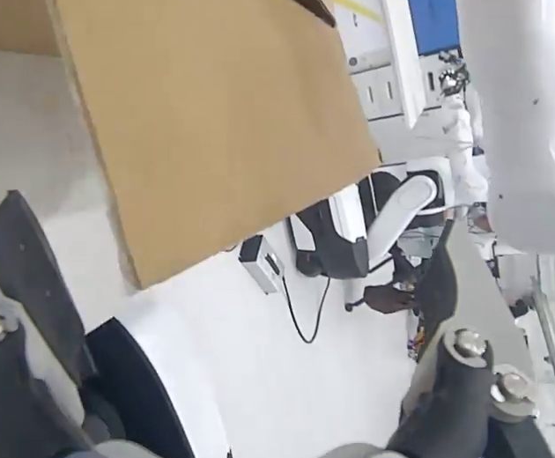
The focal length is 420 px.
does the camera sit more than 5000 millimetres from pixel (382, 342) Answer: no
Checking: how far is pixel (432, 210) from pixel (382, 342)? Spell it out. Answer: one thousand seven hundred sixty-nine millimetres
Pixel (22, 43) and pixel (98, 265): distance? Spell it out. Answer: one hundred sixty-two millimetres
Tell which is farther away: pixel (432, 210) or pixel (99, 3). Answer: pixel (432, 210)
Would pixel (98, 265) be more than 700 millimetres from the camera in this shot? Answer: no
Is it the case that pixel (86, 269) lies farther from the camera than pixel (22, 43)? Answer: yes
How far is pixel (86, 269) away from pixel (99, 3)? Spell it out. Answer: two hundred thirty-five millimetres
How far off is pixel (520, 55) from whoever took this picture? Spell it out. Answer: three hundred seventy-five millimetres
